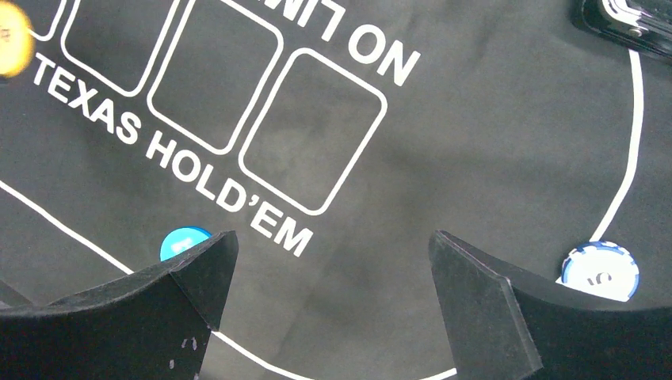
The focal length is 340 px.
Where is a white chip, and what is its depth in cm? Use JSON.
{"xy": [601, 271], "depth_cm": 20.2}
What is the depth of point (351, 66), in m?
0.216
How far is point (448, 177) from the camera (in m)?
0.217
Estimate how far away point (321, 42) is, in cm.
21.6
